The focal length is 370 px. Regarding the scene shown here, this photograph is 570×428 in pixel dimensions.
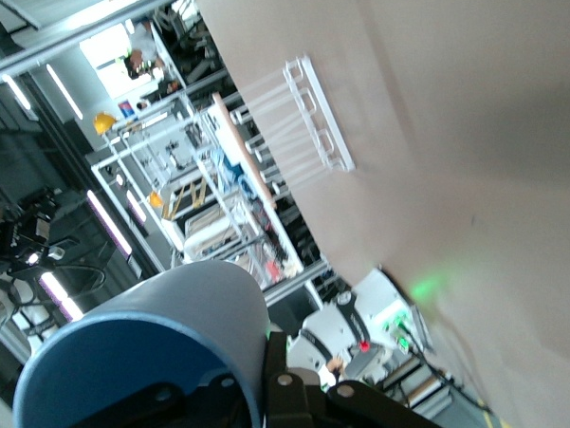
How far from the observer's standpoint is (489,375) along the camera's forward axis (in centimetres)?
66.3

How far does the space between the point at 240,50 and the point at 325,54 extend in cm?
58.9

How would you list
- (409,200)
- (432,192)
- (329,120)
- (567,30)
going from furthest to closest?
(329,120), (409,200), (432,192), (567,30)

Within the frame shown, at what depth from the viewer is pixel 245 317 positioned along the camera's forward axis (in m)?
0.139

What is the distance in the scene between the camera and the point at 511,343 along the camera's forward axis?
531mm

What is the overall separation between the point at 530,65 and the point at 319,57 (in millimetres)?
401

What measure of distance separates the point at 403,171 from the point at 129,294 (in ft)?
1.658

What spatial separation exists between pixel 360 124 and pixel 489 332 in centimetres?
39.6

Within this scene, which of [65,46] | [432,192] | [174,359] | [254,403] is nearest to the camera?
[254,403]

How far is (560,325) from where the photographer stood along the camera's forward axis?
41.3cm

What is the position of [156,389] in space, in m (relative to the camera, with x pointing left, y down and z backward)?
(0.039, 0.053, -0.110)

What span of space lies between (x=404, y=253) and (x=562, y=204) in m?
0.426

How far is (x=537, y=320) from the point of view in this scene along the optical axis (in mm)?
447

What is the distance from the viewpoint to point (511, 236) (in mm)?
411

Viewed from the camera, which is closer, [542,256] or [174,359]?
[174,359]

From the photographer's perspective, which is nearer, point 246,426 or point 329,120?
point 246,426

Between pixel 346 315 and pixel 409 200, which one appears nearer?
pixel 409 200

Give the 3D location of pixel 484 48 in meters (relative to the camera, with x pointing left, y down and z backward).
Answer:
(-0.173, -0.144, -0.315)

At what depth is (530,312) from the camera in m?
0.451

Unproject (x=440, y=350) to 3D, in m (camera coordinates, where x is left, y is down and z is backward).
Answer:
(-0.366, 0.321, -0.850)

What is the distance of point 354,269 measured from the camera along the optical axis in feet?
4.082

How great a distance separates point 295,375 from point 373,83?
18.72 inches

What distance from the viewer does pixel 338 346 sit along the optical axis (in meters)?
0.843
